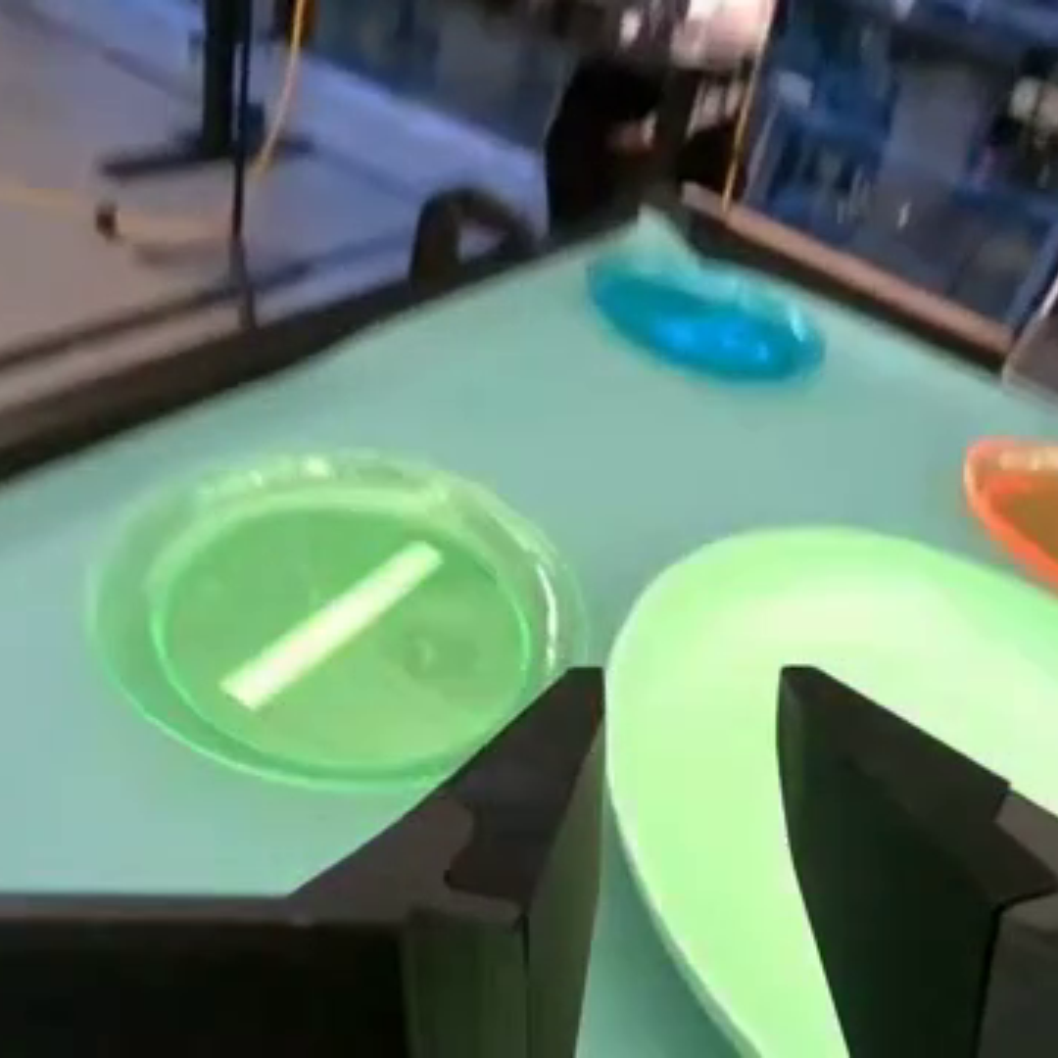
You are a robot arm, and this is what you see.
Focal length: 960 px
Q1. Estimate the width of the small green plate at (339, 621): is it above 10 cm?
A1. yes

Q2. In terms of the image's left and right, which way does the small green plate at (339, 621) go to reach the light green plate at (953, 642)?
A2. right

